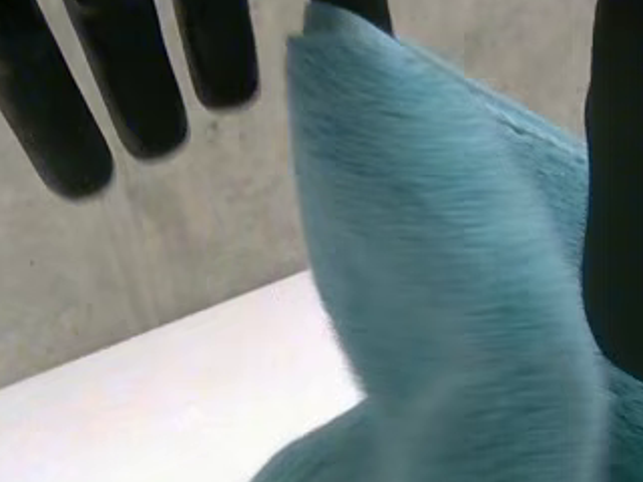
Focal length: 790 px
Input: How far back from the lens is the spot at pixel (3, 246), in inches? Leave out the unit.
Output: 24
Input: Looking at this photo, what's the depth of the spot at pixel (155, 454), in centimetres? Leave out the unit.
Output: 47
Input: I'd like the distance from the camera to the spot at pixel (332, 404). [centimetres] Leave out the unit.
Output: 49
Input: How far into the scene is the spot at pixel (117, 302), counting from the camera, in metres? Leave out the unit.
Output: 0.66
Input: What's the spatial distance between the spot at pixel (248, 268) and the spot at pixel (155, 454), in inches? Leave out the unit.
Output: 11
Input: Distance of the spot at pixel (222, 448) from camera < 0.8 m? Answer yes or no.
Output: yes
